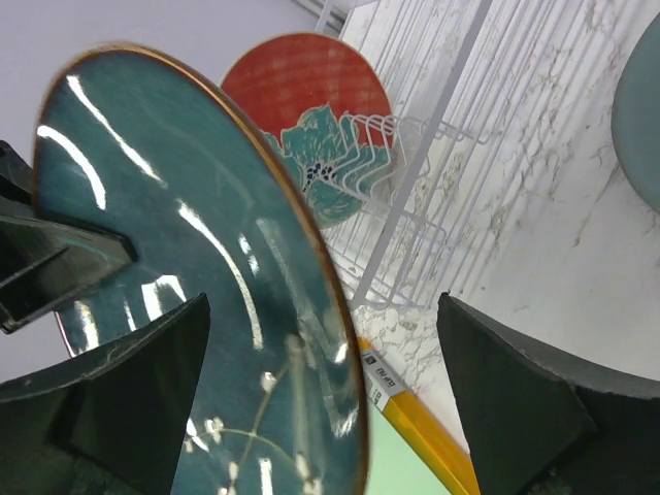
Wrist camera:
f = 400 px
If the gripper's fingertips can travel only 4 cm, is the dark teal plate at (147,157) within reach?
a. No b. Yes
a.
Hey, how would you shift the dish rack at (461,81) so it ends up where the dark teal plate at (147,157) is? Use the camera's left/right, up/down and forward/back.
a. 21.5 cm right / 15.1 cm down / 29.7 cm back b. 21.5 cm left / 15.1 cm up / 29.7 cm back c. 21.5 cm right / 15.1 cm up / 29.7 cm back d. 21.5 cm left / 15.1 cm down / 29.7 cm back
d.
